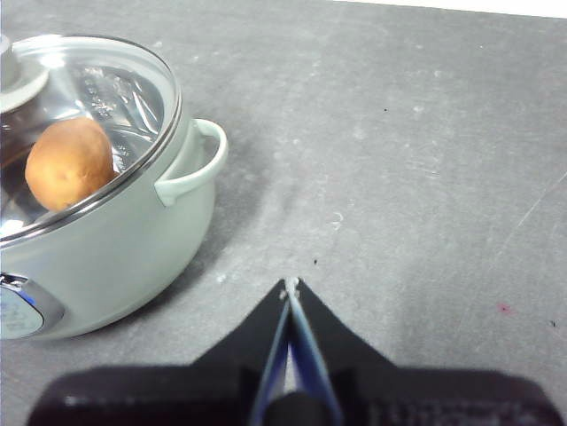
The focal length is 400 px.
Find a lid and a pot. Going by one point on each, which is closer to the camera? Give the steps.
Lid: pixel (111, 82), depth ≈ 36.7 cm
Pot: pixel (81, 265), depth ≈ 25.7 cm
Depths: 25.7 < 36.7
Answer: pot
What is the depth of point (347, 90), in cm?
52.7
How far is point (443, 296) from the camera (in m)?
0.336
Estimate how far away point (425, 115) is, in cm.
48.5
